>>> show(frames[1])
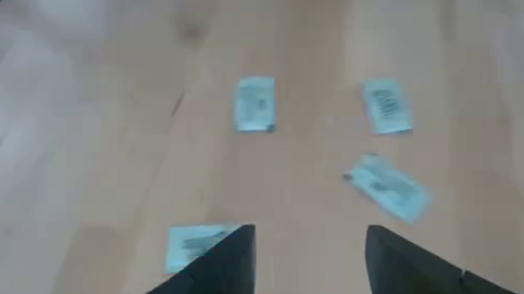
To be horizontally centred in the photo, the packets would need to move left.
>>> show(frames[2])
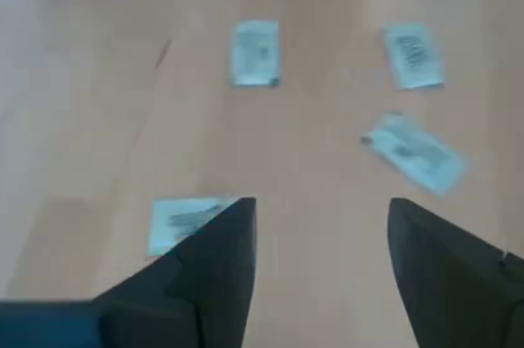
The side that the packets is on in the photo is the right.
